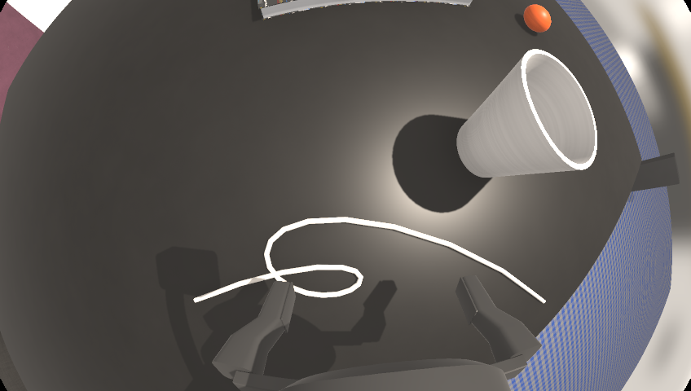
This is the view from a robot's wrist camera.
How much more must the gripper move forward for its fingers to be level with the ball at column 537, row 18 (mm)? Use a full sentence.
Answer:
The gripper's remaining advance to be level with the ball at column 537, row 18 is 178 mm.
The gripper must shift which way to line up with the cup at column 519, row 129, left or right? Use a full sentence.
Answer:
Aligning the TCP with the cup at column 519, row 129 requires a shift to the right.
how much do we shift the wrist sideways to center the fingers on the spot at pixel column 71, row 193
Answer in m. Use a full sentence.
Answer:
Measured sideways from the fingers, the position of the spot at pixel column 71, row 193 is 0.330 m left.
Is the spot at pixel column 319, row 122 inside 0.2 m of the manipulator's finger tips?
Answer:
yes
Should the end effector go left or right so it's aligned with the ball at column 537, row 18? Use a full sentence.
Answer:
To grasp the ball at column 537, row 18, the jaws have to slide right.
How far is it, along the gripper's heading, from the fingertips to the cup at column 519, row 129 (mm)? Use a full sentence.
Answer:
Depth-wise, along the approach, the cup at column 519, row 129 lies in front of the fingers by 23 mm.
